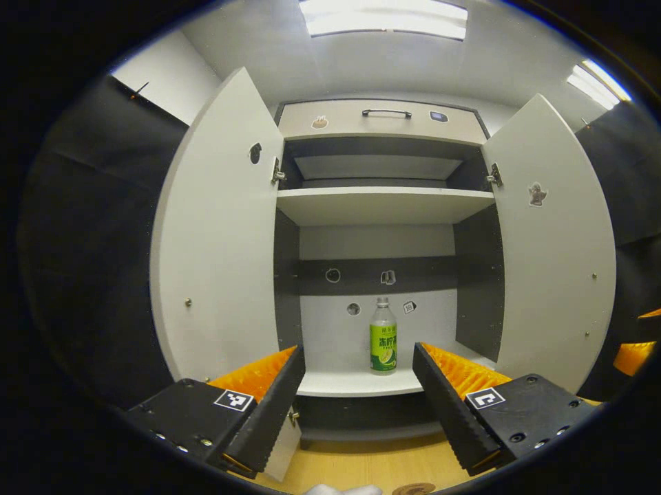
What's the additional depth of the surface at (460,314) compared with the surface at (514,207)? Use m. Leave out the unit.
0.254
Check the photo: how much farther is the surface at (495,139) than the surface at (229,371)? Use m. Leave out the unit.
0.120
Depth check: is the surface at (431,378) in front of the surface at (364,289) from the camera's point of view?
yes
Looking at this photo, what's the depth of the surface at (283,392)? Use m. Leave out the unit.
0.096
